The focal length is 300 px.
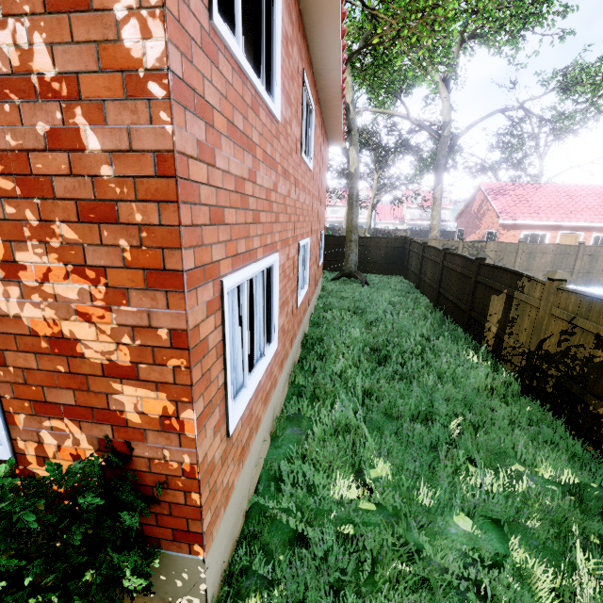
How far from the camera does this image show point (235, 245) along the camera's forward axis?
99.7 inches

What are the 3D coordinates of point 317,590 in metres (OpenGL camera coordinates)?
(0.15, -2.59, -2.71)

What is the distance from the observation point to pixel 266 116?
321 cm

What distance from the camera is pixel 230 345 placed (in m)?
3.00

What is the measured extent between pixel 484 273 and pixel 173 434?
8549 millimetres

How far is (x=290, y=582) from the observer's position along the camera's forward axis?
112 inches

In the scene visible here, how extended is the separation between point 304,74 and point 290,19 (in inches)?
52.9

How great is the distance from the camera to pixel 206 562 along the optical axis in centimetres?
239

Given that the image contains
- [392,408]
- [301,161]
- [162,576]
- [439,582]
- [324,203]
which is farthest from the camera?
[324,203]

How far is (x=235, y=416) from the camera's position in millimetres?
2781

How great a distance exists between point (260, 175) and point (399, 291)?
12.4m

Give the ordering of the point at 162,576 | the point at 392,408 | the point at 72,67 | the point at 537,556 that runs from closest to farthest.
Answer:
the point at 72,67, the point at 162,576, the point at 537,556, the point at 392,408

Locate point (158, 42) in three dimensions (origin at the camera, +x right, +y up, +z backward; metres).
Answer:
(-0.69, 1.25, -1.46)

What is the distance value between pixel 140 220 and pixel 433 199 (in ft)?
86.6

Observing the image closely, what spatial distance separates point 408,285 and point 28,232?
15.6 metres

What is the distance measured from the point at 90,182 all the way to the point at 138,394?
1.33 m

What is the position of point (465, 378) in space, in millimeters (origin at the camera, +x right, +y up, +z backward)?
(3602, -1682, -6605)

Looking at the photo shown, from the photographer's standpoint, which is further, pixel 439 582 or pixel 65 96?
pixel 439 582

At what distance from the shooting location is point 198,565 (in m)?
2.38

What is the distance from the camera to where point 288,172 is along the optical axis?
464 centimetres

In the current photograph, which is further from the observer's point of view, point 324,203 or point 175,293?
point 324,203

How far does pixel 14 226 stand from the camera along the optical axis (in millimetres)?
1823
